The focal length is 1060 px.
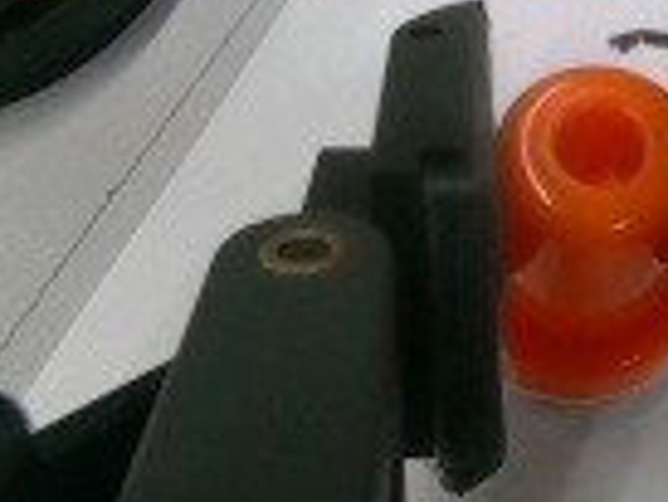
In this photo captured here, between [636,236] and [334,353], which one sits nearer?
[334,353]

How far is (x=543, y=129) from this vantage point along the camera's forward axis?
0.304 ft

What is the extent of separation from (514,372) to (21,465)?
56 mm

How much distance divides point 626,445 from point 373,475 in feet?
0.201

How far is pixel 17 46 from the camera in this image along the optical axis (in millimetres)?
131

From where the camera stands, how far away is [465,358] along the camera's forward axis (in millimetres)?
78

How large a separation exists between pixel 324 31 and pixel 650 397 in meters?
0.062

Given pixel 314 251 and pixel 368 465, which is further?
pixel 314 251

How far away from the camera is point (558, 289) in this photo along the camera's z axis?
96 millimetres

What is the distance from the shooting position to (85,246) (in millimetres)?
128

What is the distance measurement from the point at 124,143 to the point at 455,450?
69 mm

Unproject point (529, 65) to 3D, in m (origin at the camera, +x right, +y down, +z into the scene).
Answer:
(0.025, -0.023, 0.130)

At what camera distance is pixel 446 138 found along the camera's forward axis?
79 mm

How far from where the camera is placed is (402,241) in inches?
3.00

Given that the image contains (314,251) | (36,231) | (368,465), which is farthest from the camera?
(36,231)

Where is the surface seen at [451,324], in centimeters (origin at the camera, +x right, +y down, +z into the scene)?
(0.9, 0.5, 7.7)

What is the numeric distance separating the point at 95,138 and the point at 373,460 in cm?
8.9

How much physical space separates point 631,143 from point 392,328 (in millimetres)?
38

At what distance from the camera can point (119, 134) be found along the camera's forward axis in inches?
5.28

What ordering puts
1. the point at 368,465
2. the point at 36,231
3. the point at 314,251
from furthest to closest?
the point at 36,231
the point at 314,251
the point at 368,465

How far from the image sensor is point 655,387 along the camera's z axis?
108 millimetres

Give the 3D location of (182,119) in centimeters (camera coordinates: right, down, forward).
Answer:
(-1.8, -1.6, 13.4)

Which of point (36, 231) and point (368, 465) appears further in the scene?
point (36, 231)
